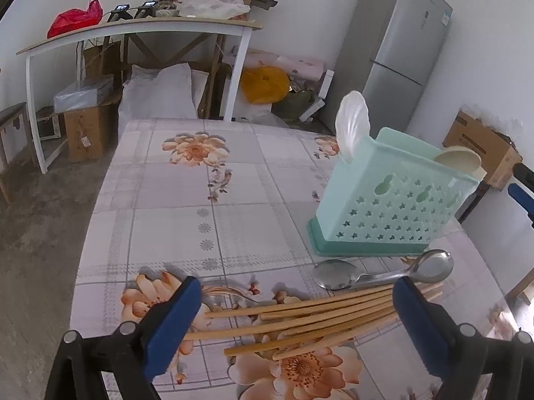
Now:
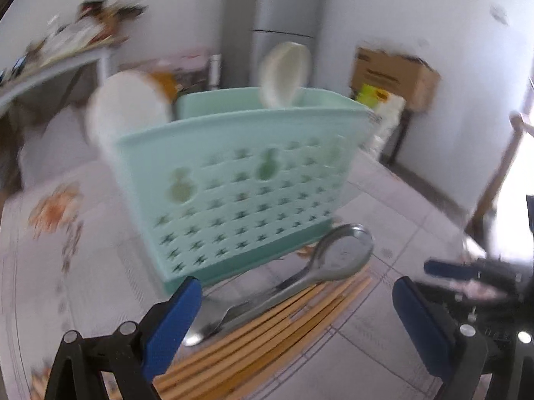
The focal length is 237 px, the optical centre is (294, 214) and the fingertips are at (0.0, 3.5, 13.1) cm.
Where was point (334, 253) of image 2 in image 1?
[428, 265]
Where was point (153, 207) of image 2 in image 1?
[363, 189]
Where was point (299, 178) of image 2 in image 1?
[431, 209]
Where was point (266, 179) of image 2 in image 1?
[418, 201]
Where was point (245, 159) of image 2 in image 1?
[417, 185]
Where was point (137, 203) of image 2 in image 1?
[359, 183]
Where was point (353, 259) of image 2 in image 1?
[439, 273]
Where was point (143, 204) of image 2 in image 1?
[360, 185]
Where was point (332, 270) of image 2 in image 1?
[423, 276]
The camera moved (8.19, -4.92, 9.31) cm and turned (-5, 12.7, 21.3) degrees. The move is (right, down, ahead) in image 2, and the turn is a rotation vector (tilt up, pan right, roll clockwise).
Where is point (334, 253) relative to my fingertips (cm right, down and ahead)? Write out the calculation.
Same point in image 1: (428, 265)
Lens distortion: significant, but it mostly cancels in the depth
Corrected for the turn = (428, 265) rotated by (5, -12.7, -21.3) degrees = (370, 203)
Shift in y = 203 - 253 = -50 px
Pixels from centre = 203 - 214 = -11 px
Depth = (focal length * move down - pixels from centre * move ahead) / shift = (237 * (-4.92) - (-11) * 9.31) / (-50) = (-1166.04 - (-102.41)) / (-50) = -1063.63 / (-50) = 21.3 cm
Right of the camera = (x - centre x) * depth / focal length = (334 - 294) * 21.3 / 237 = 3.6 cm
Down from the camera = (y - centre y) * depth / focal length = (253 - 214) * 21.3 / 237 = 3.5 cm
From the fingertips = (right, down, depth) - fingertips = (3.6, 3.5, 21.3) - (0.0, 3.5, 13.1) = (3.6, 0.0, 8.2) cm
Between the fingers? no
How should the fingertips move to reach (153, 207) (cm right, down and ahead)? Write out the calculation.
Same point in image 1: (363, 189)
Lens distortion: too large to triangulate
Estimated depth ≈ 11.9 cm
Right of the camera ≈ -8.2 cm
Down from the camera ≈ -0.4 cm
From the fingertips = (right, down, depth) - fingertips = (-8.2, -0.4, 11.9) - (0.0, 3.5, 13.1) = (-8.2, -3.9, -1.2) cm
Between the fingers? no
